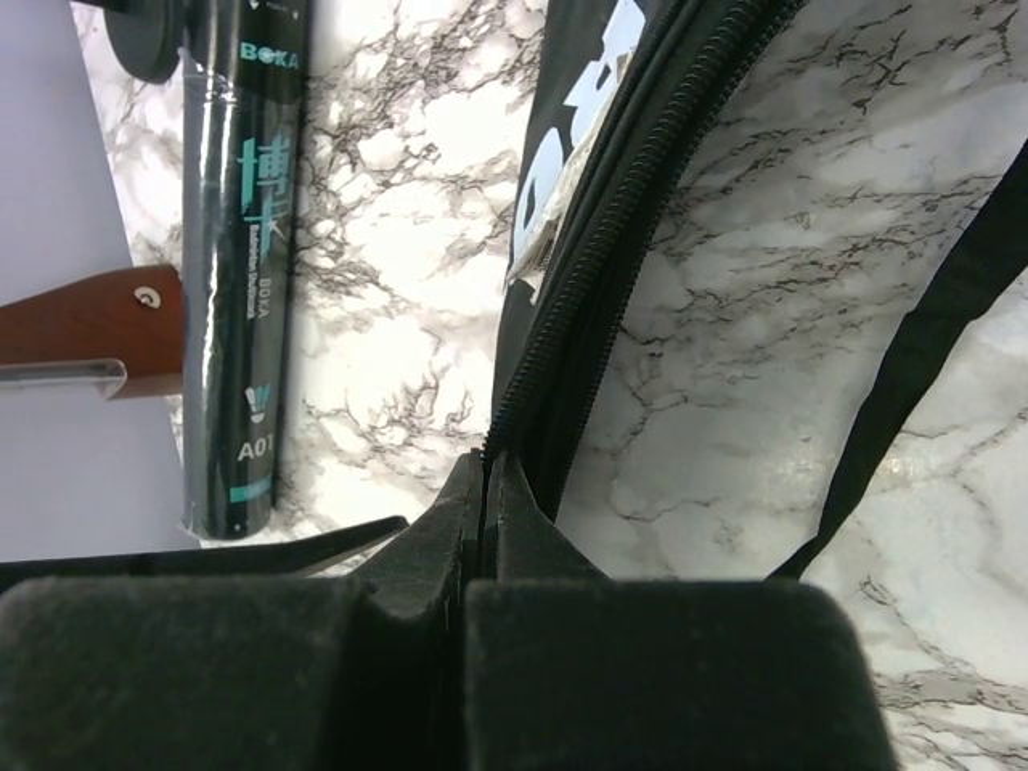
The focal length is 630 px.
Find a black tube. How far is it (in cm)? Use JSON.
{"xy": [244, 57], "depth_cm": 35.5}
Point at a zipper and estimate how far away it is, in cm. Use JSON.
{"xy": [562, 333], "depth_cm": 14.3}
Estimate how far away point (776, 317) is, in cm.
25.5
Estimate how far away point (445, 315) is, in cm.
36.7
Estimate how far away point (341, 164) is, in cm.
39.6
